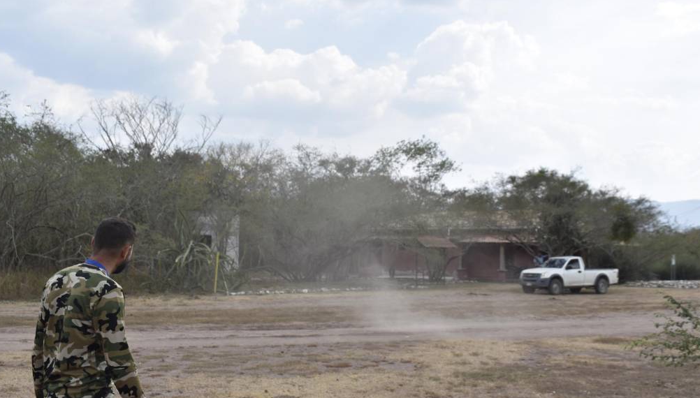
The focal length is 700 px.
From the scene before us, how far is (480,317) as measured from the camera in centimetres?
2013

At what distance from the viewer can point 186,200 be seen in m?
27.9

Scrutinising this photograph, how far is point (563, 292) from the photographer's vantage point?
32085 mm

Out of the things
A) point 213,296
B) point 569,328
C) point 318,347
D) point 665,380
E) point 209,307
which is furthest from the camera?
point 213,296

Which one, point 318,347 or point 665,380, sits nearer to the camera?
point 665,380

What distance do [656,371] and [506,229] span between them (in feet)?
96.0

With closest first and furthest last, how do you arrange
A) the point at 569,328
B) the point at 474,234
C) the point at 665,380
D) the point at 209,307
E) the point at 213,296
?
the point at 665,380 → the point at 569,328 → the point at 209,307 → the point at 213,296 → the point at 474,234

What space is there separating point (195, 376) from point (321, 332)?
6.08 m

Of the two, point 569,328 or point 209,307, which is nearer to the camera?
point 569,328

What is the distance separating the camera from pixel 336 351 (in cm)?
1264

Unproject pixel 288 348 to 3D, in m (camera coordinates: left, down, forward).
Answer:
(1.15, 2.80, 13.04)

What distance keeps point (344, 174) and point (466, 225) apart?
8.71 meters

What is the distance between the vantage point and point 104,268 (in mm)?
3825

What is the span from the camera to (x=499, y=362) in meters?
11.7

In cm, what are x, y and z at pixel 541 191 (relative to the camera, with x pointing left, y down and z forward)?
(-1088, -42, 3947)

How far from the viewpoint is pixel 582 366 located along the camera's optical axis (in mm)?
11362

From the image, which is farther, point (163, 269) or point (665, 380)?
point (163, 269)

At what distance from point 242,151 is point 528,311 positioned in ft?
76.6

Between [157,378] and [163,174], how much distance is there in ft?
65.3

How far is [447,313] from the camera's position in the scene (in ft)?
69.9

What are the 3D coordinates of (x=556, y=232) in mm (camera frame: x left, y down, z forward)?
(-11489, 1847, 38715)

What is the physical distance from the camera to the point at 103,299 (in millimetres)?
3686

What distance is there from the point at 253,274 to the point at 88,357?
97.9 feet
